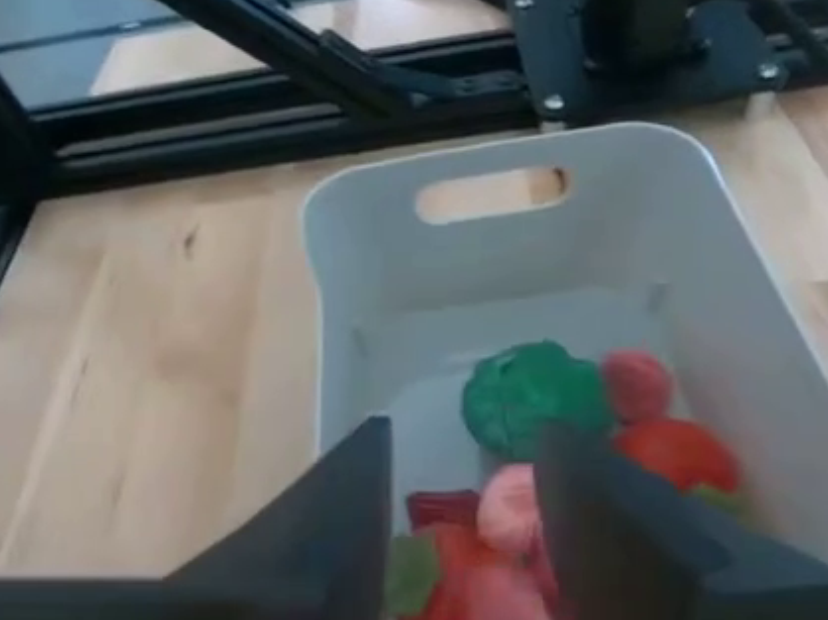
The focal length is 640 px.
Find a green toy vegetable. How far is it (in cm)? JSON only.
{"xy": [531, 389], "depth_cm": 20.2}
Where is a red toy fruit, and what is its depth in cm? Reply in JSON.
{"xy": [668, 444], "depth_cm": 19.9}
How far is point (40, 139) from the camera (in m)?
0.373
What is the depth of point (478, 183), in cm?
34.0
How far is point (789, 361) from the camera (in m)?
0.171
